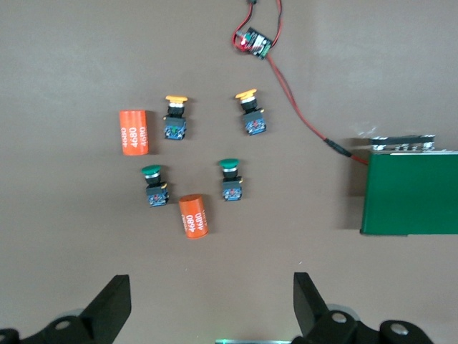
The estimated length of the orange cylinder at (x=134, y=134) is 79mm.
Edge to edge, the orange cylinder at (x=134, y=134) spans 45mm.
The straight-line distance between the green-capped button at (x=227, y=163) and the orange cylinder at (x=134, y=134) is 179mm.
